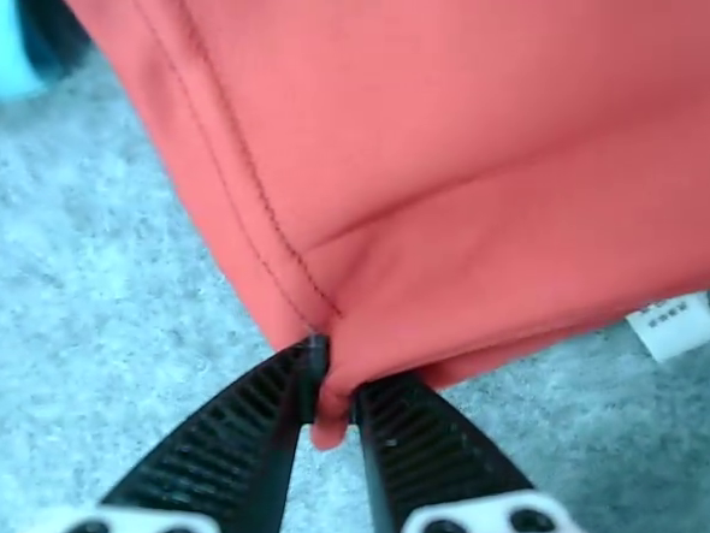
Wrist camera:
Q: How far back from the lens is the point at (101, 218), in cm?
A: 12.7 cm
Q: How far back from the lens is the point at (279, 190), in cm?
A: 11.7 cm
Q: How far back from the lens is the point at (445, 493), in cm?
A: 8.3 cm
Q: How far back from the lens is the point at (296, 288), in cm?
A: 12.1 cm
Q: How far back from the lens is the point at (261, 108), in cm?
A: 11.4 cm
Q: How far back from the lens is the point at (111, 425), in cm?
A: 14.4 cm
